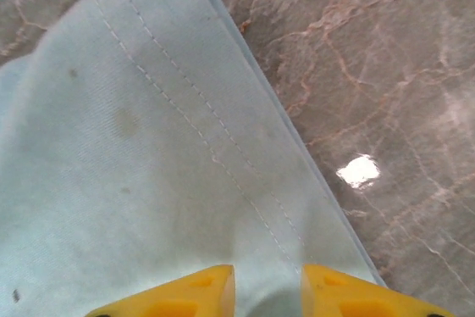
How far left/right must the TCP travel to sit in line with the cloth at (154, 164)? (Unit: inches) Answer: Left by 1.3 in
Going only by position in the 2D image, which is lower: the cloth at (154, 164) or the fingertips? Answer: The fingertips
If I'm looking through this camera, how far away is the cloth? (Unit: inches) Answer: 3.8 in
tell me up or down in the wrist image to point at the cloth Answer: Up
